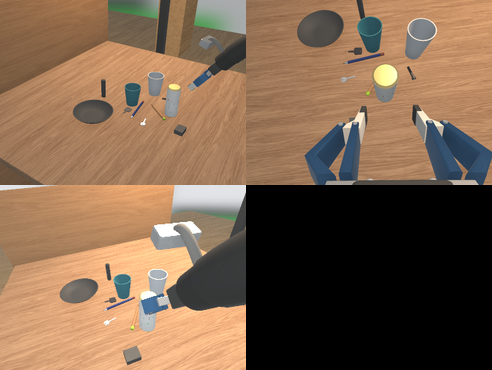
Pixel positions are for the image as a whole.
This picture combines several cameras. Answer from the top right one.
[INFO] the key seen at (345, 79) fingertip range (cm): 25
[INFO] the cylinder seen at (359, 4) fingertip range (cm): 40
[INFO] the bolt seen at (411, 73) fingertip range (cm): 22
[INFO] the cup seen at (419, 32) fingertip range (cm): 29
[INFO] the can seen at (385, 81) fingertip range (cm): 7
[INFO] the pen seen at (365, 58) fingertip range (cm): 26
